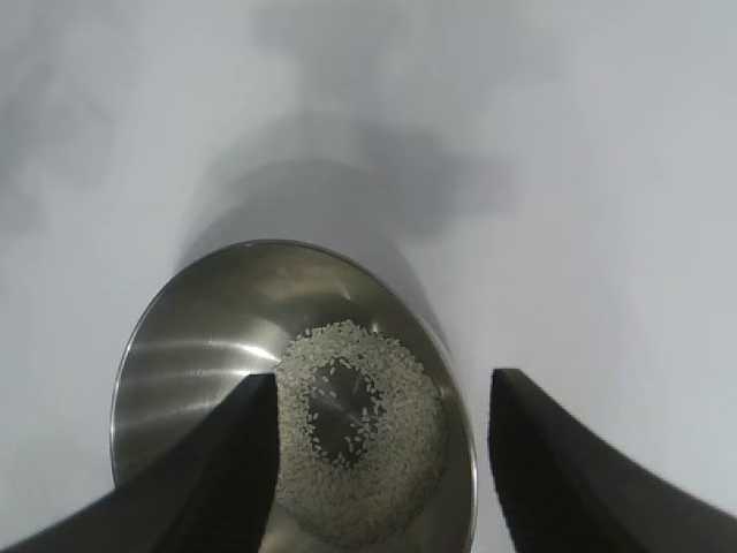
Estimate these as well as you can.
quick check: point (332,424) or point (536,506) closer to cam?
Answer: It looks like point (536,506) is nearer.
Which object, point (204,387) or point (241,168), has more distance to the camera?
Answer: Point (241,168) is deeper.
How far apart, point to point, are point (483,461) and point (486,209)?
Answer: Roughly 14.4 cm.
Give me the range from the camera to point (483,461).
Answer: 33.4 cm or so.
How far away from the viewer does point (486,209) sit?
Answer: Close to 34.7 cm.
